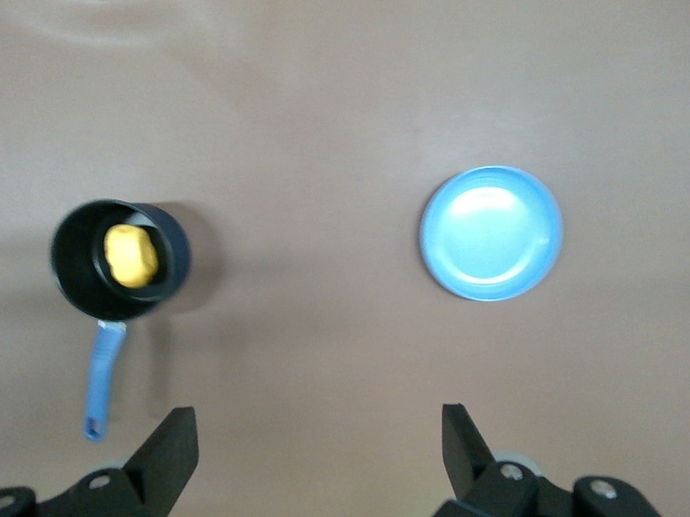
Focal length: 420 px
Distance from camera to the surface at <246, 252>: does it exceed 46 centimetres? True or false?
true
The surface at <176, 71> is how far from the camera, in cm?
61 centimetres
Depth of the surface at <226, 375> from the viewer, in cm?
67 centimetres
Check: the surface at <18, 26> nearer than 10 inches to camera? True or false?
false
